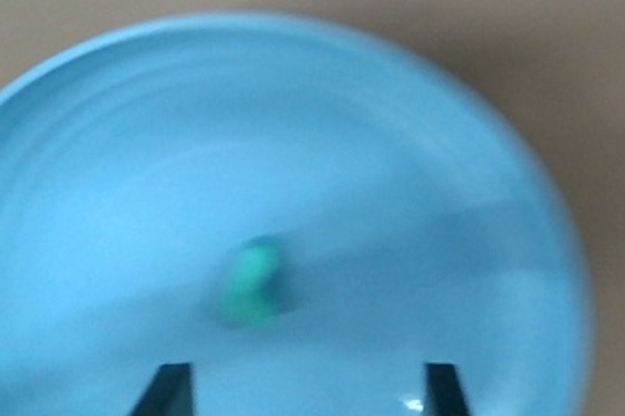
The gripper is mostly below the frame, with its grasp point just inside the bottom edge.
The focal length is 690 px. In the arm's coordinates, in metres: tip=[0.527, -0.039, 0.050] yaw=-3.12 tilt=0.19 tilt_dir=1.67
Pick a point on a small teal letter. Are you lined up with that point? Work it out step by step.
Small teal letter: at (250, 284)
Spot straight below the gripper: (314, 290)
Offset right in the picture ≈ -0.019 m
Offset up in the picture ≈ 0.004 m
Picture right, in the arm's axes = (cos(yaw), sin(yaw)) = (cos(-3.12), sin(-3.12)) = (-1.000, -0.022)
Picture up, in the arm's axes = (-sin(yaw), cos(yaw)) = (0.022, -1.000)
Move = offset right × picture right + offset up × picture up = -0.019 × (-1.000, -0.022) + 0.004 × (0.022, -1.000) = (0.019, -0.004) m
Goal = tip + move = (0.527, -0.039) + (0.019, -0.004) = (0.546, -0.043) m
Length of the move = √(0.019² + (-0.004)²) = 0.019 m
Lined up (within 0.02 m)? 0.019 < 0.02, so yes
